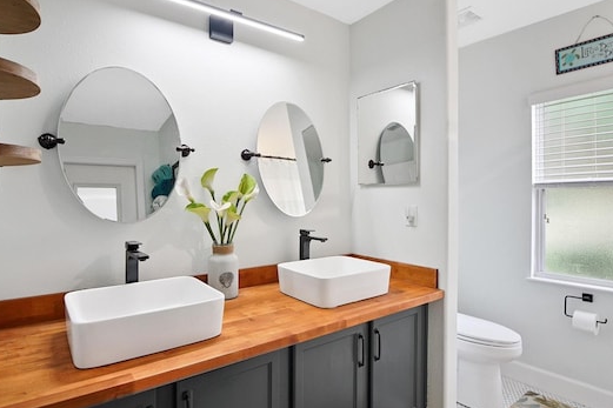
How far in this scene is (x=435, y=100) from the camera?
2.04m

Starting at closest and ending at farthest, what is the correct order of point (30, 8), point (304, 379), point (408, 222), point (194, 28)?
point (30, 8), point (304, 379), point (194, 28), point (408, 222)

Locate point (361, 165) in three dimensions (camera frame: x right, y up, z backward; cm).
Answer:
(37, 26, -246)

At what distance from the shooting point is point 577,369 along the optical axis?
2471mm

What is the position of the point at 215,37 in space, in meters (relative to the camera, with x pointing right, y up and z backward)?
(-0.48, 0.87, -1.88)

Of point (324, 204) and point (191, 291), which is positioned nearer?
point (191, 291)

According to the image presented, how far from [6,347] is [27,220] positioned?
0.49 m

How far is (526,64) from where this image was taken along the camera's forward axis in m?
2.72

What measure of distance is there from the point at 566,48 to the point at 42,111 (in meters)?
3.08

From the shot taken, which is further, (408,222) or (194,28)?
(408,222)

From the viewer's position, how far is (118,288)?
4.78 feet

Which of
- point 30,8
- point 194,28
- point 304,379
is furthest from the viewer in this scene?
point 194,28

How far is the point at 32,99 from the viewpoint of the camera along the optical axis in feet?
4.57

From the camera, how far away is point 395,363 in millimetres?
1857

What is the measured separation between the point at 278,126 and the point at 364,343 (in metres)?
1.28

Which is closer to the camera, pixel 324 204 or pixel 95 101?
pixel 95 101

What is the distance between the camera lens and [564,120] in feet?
8.55

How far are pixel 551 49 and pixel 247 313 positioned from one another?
2682mm

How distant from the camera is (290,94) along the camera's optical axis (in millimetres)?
2230

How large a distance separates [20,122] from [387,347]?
6.22 ft

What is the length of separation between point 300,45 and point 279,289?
4.91 feet

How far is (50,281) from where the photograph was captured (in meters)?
1.42

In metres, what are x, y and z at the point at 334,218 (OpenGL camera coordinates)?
(0.18, -0.10, -2.46)
